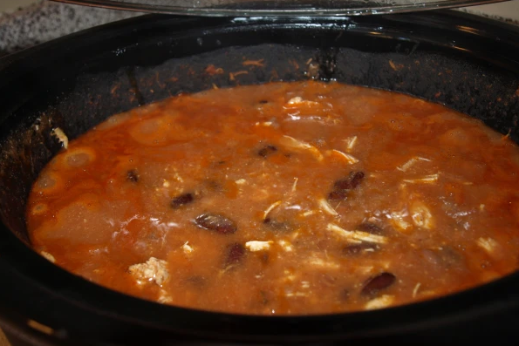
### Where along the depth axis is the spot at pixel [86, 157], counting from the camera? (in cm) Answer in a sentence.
The camera sees the spot at pixel [86, 157] at a depth of 39.2 centimeters.

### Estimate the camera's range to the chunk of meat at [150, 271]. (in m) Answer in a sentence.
From the viewpoint of this photo, the chunk of meat at [150, 271] is 0.318 meters away.

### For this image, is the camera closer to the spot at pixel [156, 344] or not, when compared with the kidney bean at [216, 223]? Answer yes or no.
yes

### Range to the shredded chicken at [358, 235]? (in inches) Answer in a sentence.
From where the picture was taken, the shredded chicken at [358, 235] is about 13.2 inches away.

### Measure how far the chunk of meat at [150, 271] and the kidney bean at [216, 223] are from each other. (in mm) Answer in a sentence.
The estimated distance from the kidney bean at [216, 223] to the chunk of meat at [150, 271] is 38 millimeters.

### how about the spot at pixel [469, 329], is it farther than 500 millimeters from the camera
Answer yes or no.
no

